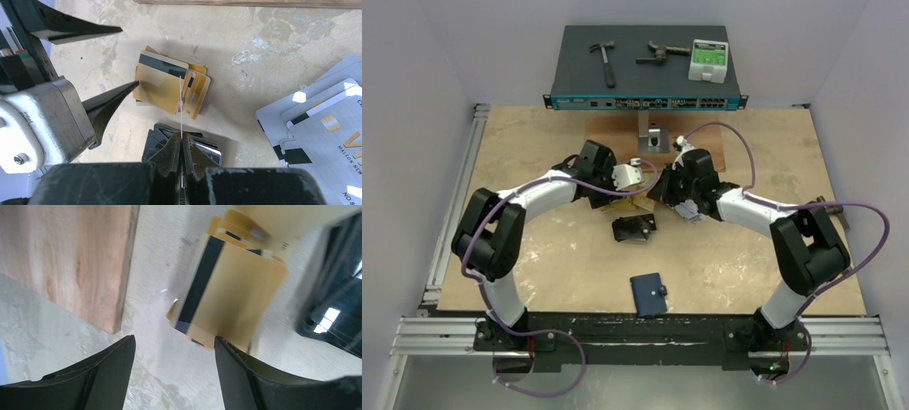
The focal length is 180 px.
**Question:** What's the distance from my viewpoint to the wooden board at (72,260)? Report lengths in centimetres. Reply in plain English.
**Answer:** Roughly 20.8 cm from the viewpoint.

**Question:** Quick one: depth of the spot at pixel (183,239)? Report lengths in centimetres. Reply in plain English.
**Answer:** The depth is 16.5 cm.

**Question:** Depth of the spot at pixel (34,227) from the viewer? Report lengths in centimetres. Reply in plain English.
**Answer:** Depth: 21.5 cm.

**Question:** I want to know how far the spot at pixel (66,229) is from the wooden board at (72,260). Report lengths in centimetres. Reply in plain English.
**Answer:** About 3.3 cm apart.

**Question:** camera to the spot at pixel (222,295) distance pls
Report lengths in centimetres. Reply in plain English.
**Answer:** Roughly 14.2 cm.

